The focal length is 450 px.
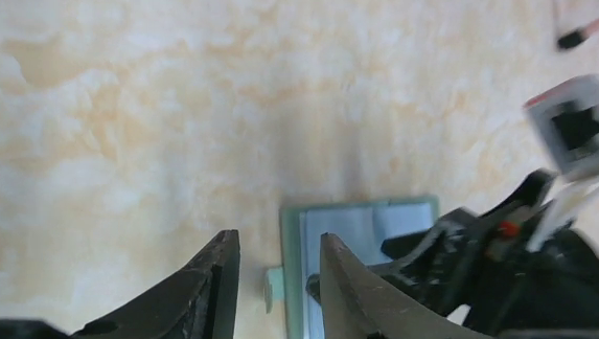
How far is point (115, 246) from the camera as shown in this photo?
24.4 centimetres

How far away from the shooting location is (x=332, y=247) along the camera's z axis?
0.406ft

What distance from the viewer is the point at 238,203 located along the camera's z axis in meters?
0.291

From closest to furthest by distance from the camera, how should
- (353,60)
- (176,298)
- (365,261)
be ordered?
(176,298) → (365,261) → (353,60)

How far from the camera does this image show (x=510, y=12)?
0.504m

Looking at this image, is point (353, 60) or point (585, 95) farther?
point (353, 60)

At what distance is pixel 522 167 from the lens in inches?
19.11

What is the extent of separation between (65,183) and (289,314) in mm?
164

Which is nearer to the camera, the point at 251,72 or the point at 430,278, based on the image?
the point at 430,278

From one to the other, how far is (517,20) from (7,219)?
520 millimetres

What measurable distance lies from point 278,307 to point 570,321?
16.8cm

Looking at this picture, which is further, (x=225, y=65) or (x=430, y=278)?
(x=225, y=65)

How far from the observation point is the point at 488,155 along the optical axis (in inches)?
17.84

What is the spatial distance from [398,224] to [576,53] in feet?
1.285

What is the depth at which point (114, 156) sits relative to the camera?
0.819ft

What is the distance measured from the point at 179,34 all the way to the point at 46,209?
13.1cm

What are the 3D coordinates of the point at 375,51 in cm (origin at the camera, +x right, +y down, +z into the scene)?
(6.2, -9.6, 37.8)

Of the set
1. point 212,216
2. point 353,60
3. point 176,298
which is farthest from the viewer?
point 353,60

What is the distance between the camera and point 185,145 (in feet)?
0.901

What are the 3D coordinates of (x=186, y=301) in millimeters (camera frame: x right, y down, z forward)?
(-22, 25, 84)

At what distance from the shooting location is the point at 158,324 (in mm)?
71

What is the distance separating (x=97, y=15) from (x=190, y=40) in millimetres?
56

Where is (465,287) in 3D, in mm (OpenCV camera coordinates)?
(77, 55, 213)
